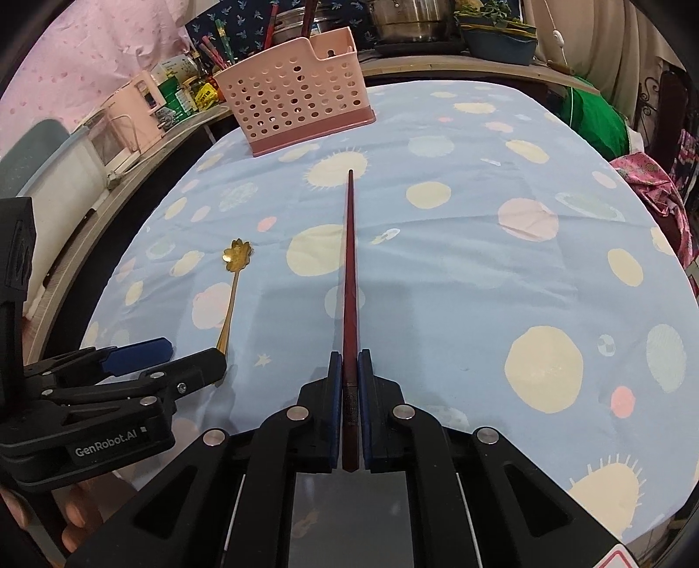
Using depth, how far is the spot at pixel (358, 520) from the spot at pixel (212, 85)?
A. 1.917 metres B. 2.865 metres C. 1.283 metres D. 0.859 metres
Answer: C
What distance separates the spot at pixel (291, 390) from the camera?
A. 0.096 metres B. 0.136 metres
Answer: B
distance from camera to the spot at pixel (270, 147)?
A. 0.669 metres B. 0.335 metres C. 0.473 metres
Answer: B
Which is closest to the camera between the spot at pixel (212, 85) and the spot at pixel (217, 458)?
A. the spot at pixel (217, 458) B. the spot at pixel (212, 85)
Answer: A
Is distance camera to the spot at pixel (358, 520) smaller than 0.06 metres?
A. Yes B. No
Answer: B
In three-dimensional space, how far apart are the spot at pixel (344, 307) and the spot at pixel (325, 116)?
A. 0.100 metres B. 0.167 metres C. 0.280 metres
Answer: C
